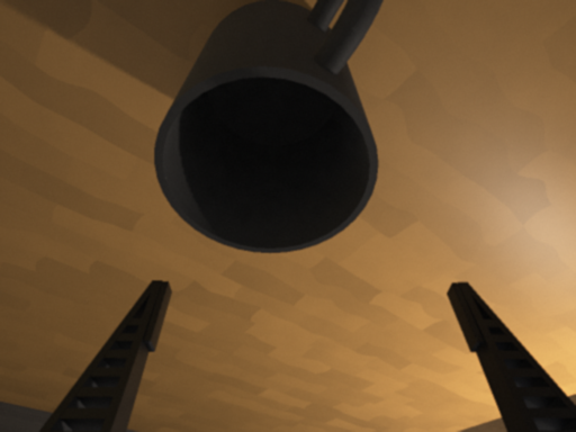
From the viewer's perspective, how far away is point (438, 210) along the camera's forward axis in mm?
257

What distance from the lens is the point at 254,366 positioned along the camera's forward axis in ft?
1.365

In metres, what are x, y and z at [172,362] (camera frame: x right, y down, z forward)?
(-0.132, 0.168, 0.411)

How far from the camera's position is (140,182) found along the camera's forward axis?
0.789ft

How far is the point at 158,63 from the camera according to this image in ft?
0.619

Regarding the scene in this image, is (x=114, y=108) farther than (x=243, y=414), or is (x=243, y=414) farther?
(x=243, y=414)

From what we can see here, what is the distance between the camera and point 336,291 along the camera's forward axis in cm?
32.1

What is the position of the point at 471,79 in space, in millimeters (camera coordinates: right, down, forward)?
(100, -74, 194)

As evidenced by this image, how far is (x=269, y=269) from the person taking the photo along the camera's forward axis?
300 millimetres

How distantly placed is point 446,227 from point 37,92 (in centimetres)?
27.8

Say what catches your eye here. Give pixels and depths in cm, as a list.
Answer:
- mug [271,131]: 21.0 cm

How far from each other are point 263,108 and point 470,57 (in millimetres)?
112

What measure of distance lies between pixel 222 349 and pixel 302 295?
12.9 centimetres

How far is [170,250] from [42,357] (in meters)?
0.253

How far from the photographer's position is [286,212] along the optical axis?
0.560 ft

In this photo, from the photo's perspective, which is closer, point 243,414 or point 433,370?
point 433,370

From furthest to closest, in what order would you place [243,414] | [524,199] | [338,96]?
[243,414]
[524,199]
[338,96]

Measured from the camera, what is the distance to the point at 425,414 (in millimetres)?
516
